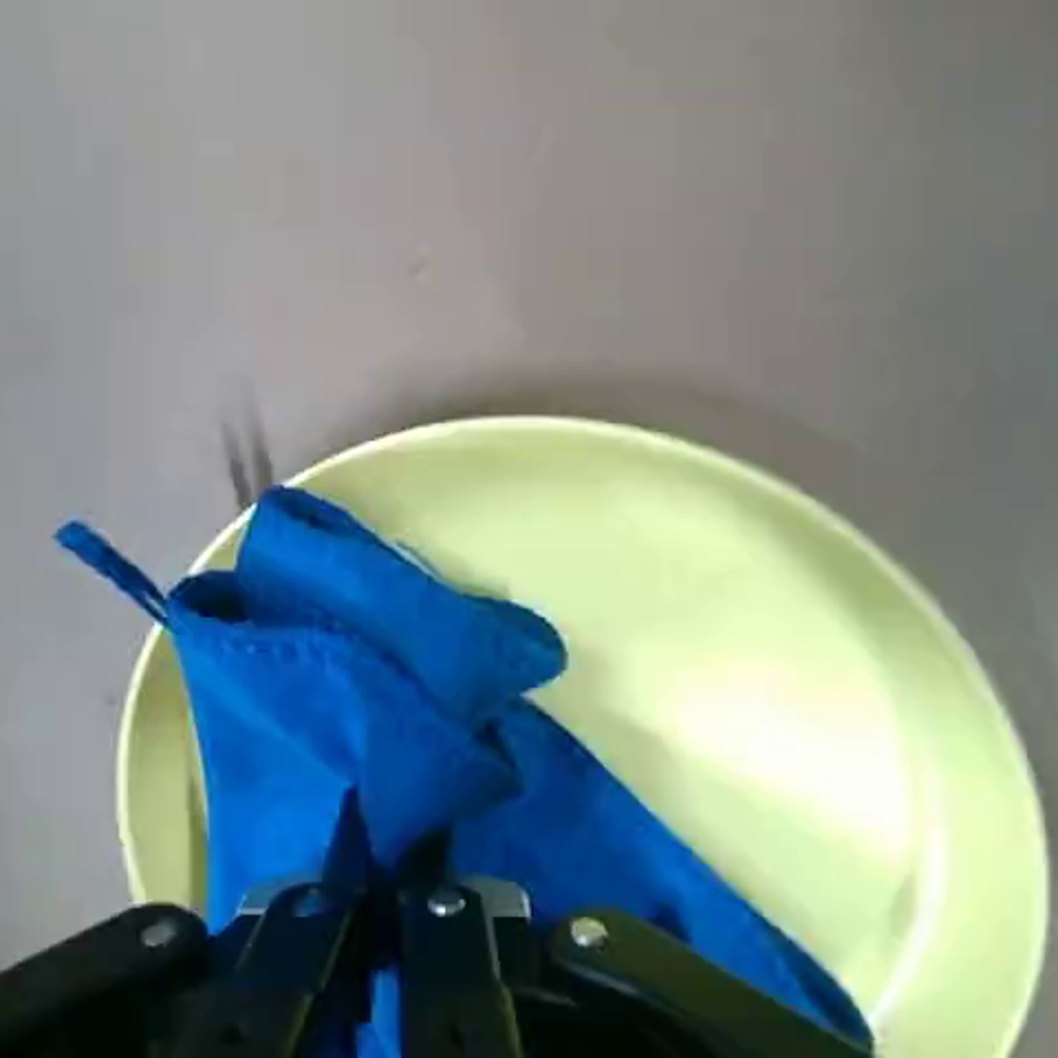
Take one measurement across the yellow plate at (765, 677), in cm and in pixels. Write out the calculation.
Real size ≈ 14.1 cm
Edge pixels: (487, 419), (1041, 956)
Size in the image = √((1041 - 487)² + (956 - 419)²) = 772 px
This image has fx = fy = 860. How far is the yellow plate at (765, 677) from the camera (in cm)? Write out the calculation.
Depth = focal length × real size / size in the image = 860 × 14.1 / 772 = 15.7 cm
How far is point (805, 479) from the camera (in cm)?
16.2
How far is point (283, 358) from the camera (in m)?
0.182
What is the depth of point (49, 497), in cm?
20.4
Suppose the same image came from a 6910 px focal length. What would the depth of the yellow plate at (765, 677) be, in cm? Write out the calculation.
Depth = focal length × real size / size in the image = 6910 × 14.1 / 772 = 126.2 cm
